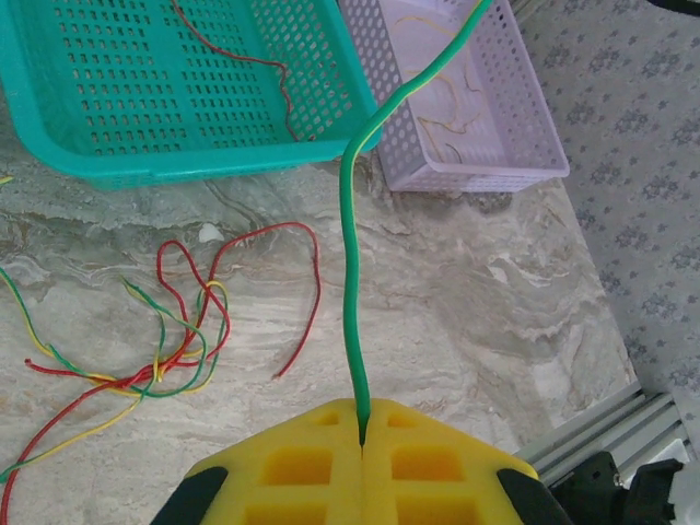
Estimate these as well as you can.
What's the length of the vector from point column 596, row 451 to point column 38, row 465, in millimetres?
600 millimetres
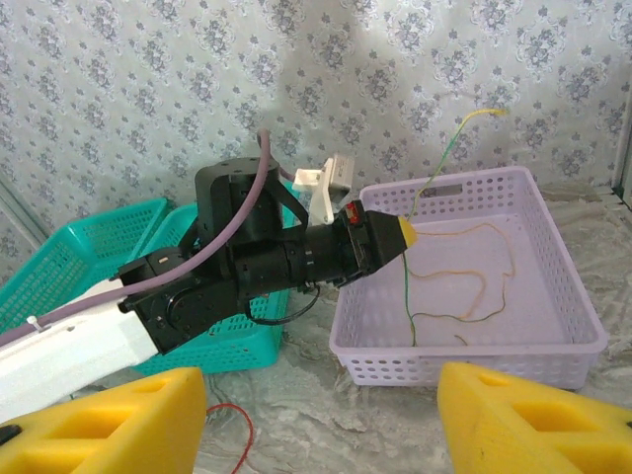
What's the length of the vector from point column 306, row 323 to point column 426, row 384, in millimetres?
193 millimetres
